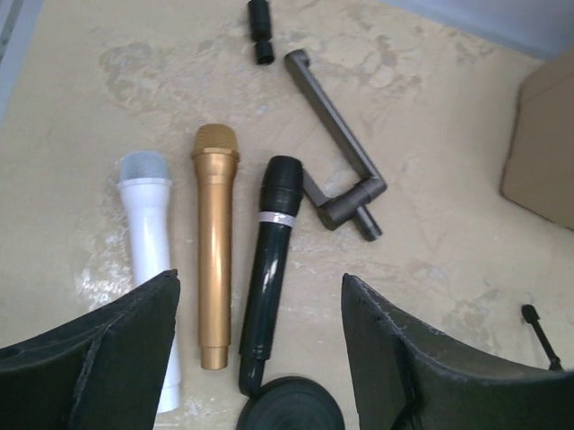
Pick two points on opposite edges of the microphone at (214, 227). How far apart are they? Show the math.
Physical size ≈ 23.1 cm
Opposite edges: (214, 124), (214, 369)
Size in the image = 369 - 124 = 245 px
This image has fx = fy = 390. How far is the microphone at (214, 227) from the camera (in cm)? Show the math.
Distance = focal length × physical size / size in the image = 390 × 23.1 / 245 = 36.8 cm
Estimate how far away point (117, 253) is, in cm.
36.8
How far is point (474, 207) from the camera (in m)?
0.490
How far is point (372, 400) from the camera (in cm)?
10.1
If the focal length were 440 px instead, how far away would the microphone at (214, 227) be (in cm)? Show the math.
Distance = focal length × physical size / size in the image = 440 × 23.1 / 245 = 41.5 cm
